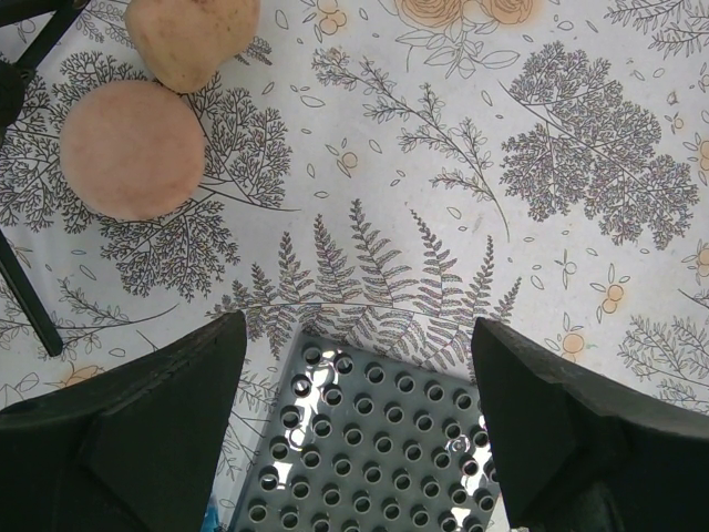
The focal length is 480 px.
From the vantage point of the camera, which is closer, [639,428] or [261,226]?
[639,428]

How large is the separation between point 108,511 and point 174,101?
0.174 m

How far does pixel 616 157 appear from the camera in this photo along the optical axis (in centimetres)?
25.3

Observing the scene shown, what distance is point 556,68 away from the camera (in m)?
0.243

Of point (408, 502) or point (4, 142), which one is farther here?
point (408, 502)

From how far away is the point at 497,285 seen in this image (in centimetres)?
24.8

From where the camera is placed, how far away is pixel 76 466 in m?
0.066

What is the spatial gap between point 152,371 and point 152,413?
0.011 meters

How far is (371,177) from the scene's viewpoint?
0.233 m

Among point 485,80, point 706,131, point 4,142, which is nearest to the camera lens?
point 4,142

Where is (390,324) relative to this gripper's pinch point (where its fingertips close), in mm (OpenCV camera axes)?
(18, 9, 92)

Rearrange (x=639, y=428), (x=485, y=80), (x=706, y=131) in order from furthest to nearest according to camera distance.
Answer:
1. (x=706, y=131)
2. (x=485, y=80)
3. (x=639, y=428)

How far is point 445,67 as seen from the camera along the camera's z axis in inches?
9.20

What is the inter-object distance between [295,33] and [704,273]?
258 millimetres

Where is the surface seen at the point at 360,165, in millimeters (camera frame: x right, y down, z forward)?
(3, -48, 231)

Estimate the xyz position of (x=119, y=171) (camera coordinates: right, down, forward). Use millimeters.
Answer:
(-99, -40, 202)

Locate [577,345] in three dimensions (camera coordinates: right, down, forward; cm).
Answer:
(12.3, 4.4, 25.9)

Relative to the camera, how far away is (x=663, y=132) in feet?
0.839

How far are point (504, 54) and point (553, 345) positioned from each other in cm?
15.4

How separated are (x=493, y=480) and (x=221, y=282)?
0.565 feet

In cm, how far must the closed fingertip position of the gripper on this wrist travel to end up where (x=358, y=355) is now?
8.5

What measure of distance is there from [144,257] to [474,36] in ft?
0.627

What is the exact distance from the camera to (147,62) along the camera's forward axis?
0.622ft

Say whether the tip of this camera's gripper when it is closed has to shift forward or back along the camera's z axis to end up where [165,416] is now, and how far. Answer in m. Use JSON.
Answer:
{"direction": "back", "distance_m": 0.055}

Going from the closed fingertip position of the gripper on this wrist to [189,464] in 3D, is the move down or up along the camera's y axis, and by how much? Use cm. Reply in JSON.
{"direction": "down", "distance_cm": 2.5}

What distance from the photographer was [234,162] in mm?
222
